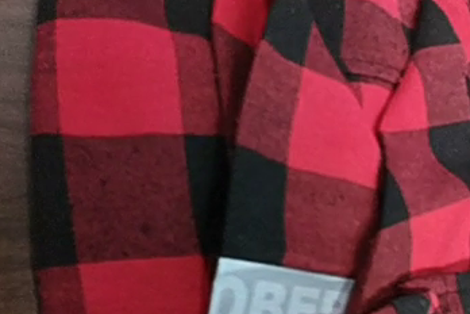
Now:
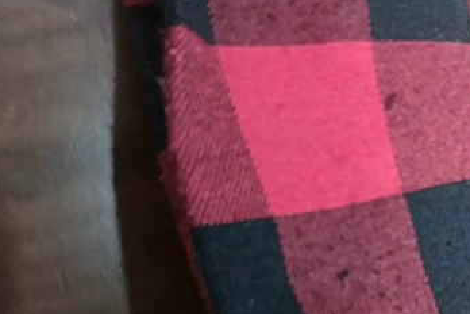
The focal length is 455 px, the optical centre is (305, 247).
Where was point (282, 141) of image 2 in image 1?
out of view
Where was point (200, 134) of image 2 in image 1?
out of view
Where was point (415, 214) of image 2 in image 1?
out of view
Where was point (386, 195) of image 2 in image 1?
out of view
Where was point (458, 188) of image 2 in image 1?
out of view
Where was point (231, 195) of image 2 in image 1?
out of view
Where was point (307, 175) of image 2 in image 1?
out of view
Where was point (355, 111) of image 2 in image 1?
out of view
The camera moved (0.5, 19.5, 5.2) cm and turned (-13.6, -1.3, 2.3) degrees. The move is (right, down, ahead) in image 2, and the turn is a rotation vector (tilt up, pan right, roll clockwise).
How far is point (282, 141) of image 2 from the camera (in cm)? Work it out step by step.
In image 1: out of view, so can't triangulate
Depth by eye ≈ 10.8 cm
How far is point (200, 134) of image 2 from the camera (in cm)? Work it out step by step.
In image 1: out of view, so can't triangulate
Depth by eye ≈ 9.7 cm
